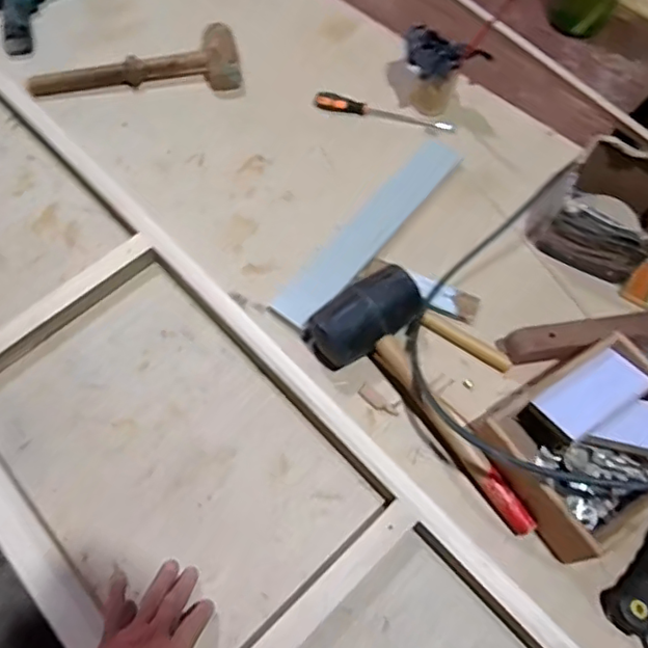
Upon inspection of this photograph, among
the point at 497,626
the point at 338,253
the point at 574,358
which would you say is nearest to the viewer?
the point at 497,626

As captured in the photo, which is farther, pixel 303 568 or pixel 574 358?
pixel 574 358

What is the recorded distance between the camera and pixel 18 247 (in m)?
0.819

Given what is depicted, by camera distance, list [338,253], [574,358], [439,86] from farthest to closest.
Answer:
[439,86] → [338,253] → [574,358]

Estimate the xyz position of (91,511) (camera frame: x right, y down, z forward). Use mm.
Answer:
(-271, 217, 659)

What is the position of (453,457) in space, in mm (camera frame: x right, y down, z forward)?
(150, 159, 717)

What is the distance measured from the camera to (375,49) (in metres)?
1.034

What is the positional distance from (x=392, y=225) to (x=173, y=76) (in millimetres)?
454

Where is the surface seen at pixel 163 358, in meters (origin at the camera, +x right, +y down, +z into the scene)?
(-0.214, 0.046, 0.758)

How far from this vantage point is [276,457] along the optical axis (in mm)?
710

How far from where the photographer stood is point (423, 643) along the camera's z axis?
2.086 feet

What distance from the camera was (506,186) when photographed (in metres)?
0.886

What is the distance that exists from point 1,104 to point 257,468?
2.408 feet

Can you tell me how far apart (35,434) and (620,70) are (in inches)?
42.16

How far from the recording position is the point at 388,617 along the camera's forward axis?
64.5 centimetres

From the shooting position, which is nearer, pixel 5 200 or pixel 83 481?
pixel 83 481

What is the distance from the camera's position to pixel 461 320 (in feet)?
2.611

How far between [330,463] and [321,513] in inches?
2.41

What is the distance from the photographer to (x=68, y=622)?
1.841ft

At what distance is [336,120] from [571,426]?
575mm

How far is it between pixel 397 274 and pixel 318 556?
0.342 m

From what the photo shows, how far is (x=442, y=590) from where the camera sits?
65.6 centimetres

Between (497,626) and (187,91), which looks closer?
(497,626)
